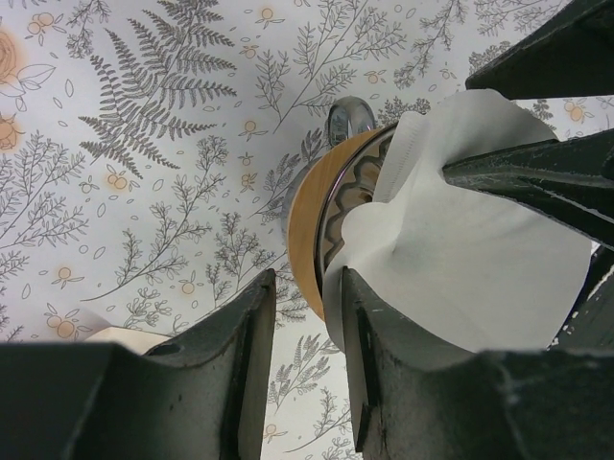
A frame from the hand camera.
Is the gap between the camera and pixel [426, 238] smaller than 40 cm?
Yes
As seen in the photo, which lies farther from the camera: pixel [596, 340] or pixel [483, 154]?
pixel [596, 340]
what is distance of pixel [526, 176] to the camera
[centimeters] Roughly is fine.
13
Distance from camera to pixel [592, 39]: does it exceed 10 cm?
Yes
Is pixel [372, 256] at less than 9 cm from the camera?
No
Estimate depth: pixel [422, 111]. [centimeters] Roughly is fine.
31
